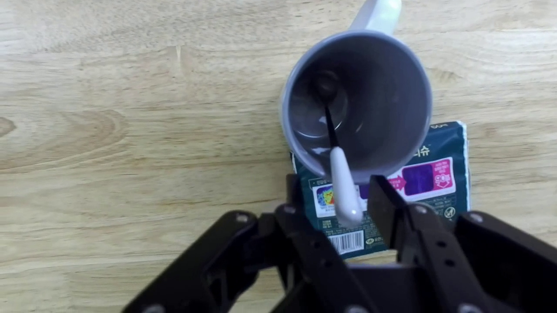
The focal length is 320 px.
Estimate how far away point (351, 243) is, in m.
0.298
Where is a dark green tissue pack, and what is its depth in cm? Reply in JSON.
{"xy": [430, 181], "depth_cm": 28.8}
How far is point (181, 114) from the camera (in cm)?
29.1
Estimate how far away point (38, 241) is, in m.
0.301
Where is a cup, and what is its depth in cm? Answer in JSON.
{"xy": [380, 108], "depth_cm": 22.7}
